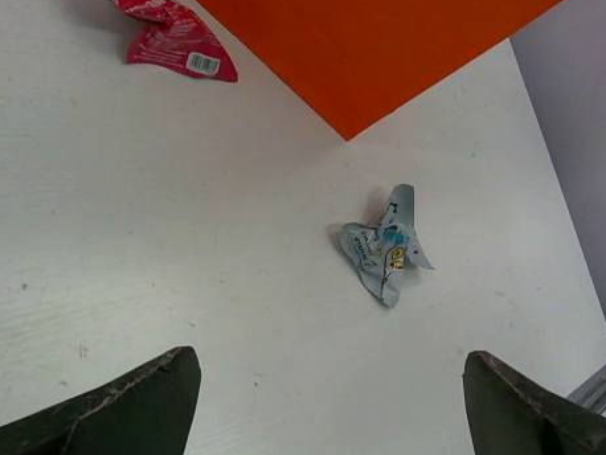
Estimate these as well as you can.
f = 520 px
The photo places the orange paper bag at x=359, y=46 at a depth of 377 mm.
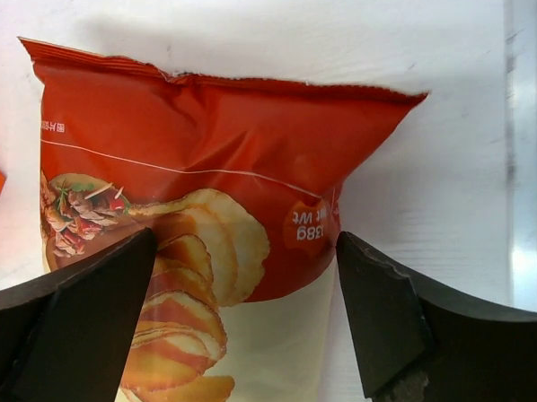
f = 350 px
The photo places the packet at x=233, y=166 at a depth of 130 mm.
